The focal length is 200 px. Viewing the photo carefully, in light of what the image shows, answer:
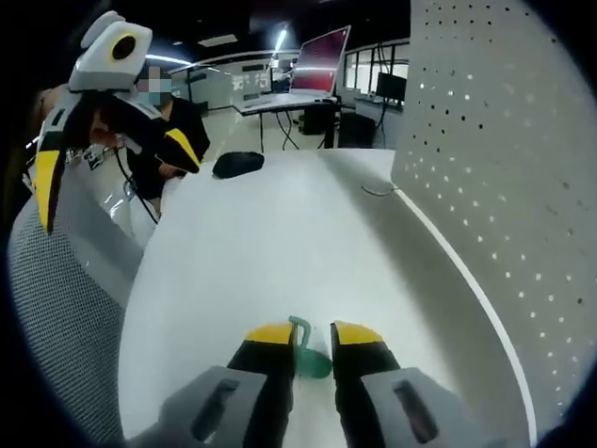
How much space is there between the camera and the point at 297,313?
15.3 cm

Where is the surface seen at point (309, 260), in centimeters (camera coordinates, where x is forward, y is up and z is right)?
(19.7, -3.6, 1.1)

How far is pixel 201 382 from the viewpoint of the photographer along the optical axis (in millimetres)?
46

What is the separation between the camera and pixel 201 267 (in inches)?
7.46

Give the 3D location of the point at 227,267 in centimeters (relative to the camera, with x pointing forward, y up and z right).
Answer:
(19.1, -4.4, -7.3)

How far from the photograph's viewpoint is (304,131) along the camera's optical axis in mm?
3312

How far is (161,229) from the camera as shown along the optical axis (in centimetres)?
23.9

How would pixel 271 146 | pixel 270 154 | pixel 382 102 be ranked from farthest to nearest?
pixel 271 146 > pixel 382 102 > pixel 270 154

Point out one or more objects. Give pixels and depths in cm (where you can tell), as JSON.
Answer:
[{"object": "tabletop", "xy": [262, 243], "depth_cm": 21.7}, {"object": "green hook", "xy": [306, 348]}]

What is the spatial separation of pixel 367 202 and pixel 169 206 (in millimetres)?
314

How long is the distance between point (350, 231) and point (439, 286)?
4.77 inches

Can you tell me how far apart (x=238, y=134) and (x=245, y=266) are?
386.9cm

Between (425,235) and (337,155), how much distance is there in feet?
0.883

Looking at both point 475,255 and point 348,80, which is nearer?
point 475,255

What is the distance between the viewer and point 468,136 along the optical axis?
133 millimetres

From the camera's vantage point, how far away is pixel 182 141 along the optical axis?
145mm

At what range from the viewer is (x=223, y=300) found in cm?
16.1

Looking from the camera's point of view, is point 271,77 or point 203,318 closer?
point 203,318
